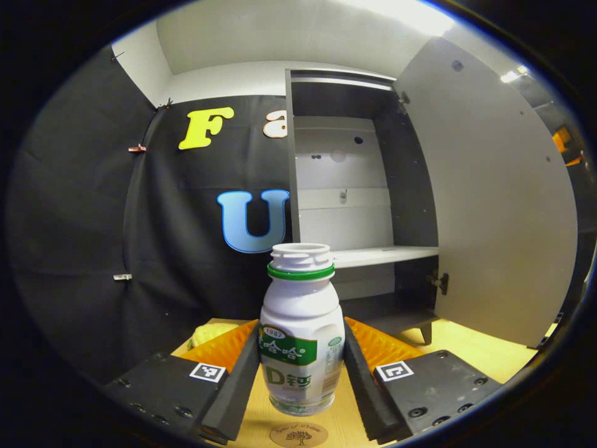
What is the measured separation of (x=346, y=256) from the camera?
0.460 metres

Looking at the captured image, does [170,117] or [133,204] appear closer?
[133,204]

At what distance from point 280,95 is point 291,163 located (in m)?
0.967

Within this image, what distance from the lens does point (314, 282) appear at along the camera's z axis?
10.5cm

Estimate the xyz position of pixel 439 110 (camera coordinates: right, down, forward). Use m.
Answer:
(0.338, -0.312, 0.310)

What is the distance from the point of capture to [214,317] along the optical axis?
76.2 centimetres

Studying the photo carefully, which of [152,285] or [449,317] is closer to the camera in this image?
[449,317]

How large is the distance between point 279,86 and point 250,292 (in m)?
1.380

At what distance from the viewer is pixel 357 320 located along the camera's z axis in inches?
17.94

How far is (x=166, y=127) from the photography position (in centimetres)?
82.6

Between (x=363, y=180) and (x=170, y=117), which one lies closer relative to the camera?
(x=363, y=180)

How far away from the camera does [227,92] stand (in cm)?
94.4

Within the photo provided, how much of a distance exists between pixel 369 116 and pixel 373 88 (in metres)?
0.230

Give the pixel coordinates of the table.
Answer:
(463,348)

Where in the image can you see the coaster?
[298,434]

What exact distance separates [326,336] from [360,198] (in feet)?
2.145

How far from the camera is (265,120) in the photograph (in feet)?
3.071

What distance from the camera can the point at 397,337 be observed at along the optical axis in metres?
0.490

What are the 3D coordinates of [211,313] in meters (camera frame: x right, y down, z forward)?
(-0.400, 0.462, 0.762)
